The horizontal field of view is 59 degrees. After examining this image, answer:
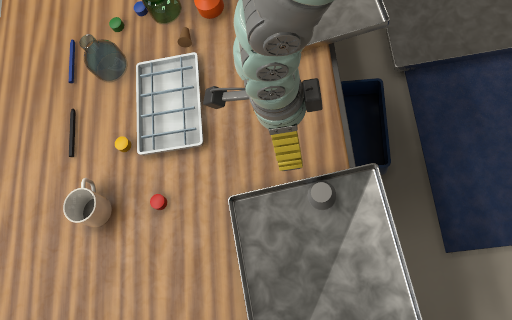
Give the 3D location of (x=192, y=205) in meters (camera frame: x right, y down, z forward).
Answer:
(-0.167, 0.119, 1.194)

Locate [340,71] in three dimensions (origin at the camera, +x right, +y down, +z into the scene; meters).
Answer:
(0.388, -0.406, 2.089)

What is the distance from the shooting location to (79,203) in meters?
1.218

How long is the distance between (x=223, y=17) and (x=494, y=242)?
131.0 centimetres

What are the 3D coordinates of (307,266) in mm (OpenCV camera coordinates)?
(123, 255, 1091)

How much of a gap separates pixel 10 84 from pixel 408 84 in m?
1.550

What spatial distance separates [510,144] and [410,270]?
655 mm

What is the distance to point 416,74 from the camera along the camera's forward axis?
6.574 feet

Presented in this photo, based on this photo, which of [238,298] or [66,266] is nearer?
[238,298]

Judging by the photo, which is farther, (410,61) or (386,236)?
(410,61)

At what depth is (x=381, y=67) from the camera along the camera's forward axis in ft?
6.751

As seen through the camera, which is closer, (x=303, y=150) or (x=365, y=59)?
(x=303, y=150)

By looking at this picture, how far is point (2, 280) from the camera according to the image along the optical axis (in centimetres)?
122.8

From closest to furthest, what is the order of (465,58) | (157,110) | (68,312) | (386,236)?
(386,236), (68,312), (157,110), (465,58)

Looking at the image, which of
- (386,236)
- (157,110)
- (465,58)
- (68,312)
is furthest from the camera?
(465,58)

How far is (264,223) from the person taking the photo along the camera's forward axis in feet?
3.744

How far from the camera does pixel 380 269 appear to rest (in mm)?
1059

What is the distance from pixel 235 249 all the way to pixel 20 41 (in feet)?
3.249

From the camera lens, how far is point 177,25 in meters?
1.377

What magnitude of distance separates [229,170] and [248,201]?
0.101 m

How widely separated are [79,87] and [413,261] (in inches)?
53.91

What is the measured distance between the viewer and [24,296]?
1.203 metres

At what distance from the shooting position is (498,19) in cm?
200.9
